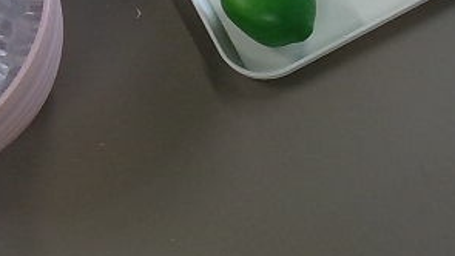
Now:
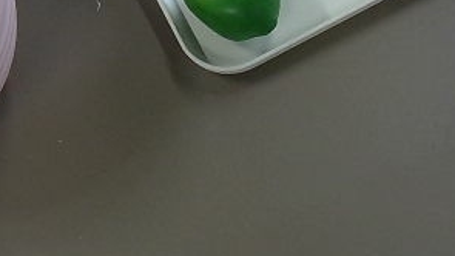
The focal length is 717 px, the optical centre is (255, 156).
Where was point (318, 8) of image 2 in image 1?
[352, 15]
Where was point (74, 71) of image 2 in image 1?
[115, 77]
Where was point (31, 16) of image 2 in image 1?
[73, 24]
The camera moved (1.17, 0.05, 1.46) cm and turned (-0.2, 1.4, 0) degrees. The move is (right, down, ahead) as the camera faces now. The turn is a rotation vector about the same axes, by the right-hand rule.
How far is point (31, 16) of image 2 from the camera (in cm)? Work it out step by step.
Same point in image 1: (73, 24)
Lens distortion: small
Without the rotation = (73, 24) rotated by (0.2, -1.4, 0) degrees = (54, 21)
Shift in x = 54 - 31 = 23 px
Pixels from centre = 54 - 255 = -201 px
Depth = (focal length * move right - pixels from centre * move ahead) / shift = (717 * 1.17 - (-201) * 1.46) / 23 = (838.89 - (-293.46)) / 23 = 1132.35 / 23 = 49.2 cm
